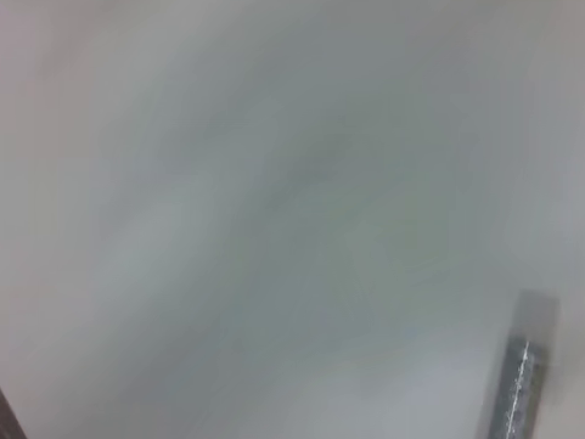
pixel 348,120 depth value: 29.7 centimeters
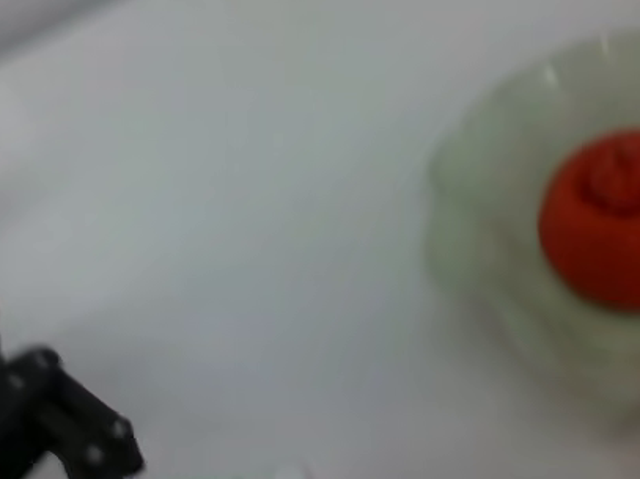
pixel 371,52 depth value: 64.6 centimeters
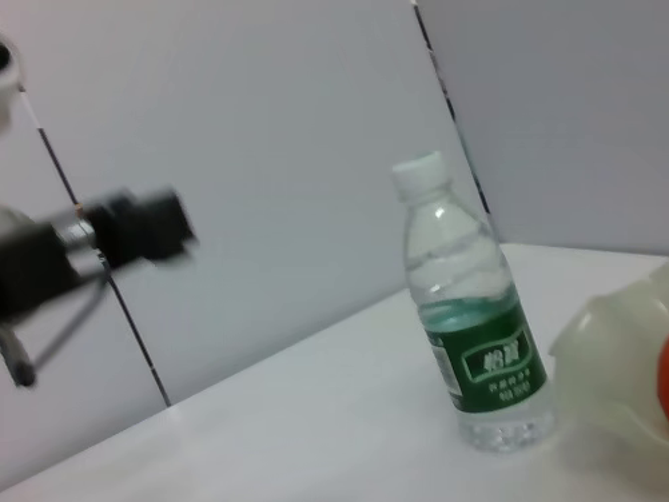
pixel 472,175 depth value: 91.0 centimeters
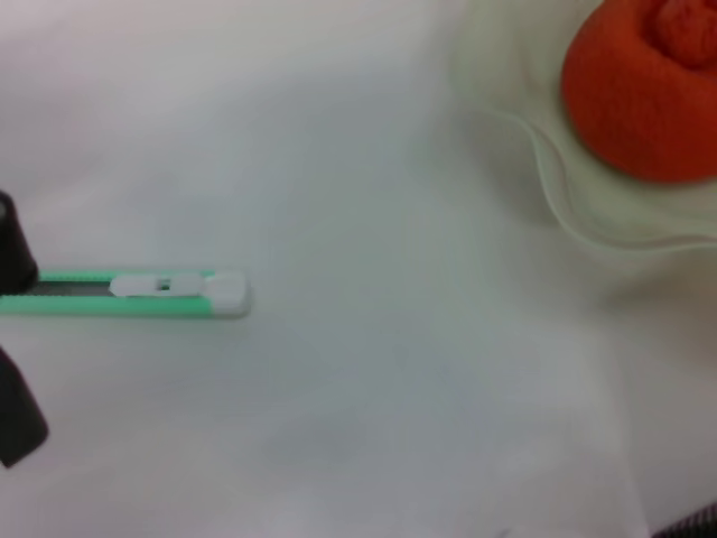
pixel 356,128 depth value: 29.3 centimeters
